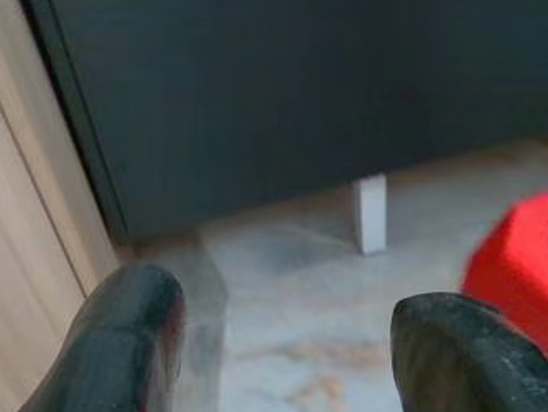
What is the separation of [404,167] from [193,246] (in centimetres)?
40.0

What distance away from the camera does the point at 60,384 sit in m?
0.065

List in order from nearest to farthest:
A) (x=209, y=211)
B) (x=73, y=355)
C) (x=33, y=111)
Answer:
(x=73, y=355) < (x=33, y=111) < (x=209, y=211)

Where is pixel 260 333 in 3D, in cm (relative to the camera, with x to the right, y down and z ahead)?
(-2.1, 18.2, 94.7)

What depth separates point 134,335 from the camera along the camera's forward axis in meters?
0.073

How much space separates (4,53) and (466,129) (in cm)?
58.0

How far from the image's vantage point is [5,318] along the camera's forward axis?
2.043 feet

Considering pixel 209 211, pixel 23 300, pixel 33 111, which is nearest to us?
pixel 33 111

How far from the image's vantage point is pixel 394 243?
41.97 inches

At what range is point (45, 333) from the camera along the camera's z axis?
646mm

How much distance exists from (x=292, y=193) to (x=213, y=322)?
0.820 ft

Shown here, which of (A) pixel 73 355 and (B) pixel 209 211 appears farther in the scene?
(B) pixel 209 211

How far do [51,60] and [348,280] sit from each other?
54.4 centimetres

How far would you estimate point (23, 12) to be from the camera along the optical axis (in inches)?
24.55

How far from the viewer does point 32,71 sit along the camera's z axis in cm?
58.3

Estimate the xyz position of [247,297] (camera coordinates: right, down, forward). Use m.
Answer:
(-0.042, 0.138, 1.004)

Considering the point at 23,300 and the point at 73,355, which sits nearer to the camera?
the point at 73,355

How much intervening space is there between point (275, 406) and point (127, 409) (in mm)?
823

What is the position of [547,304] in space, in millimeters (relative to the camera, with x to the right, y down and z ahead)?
(150, 54, 372)

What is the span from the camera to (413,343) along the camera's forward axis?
93 millimetres

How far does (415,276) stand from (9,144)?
66.0 cm

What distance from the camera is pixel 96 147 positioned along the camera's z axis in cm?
73.2
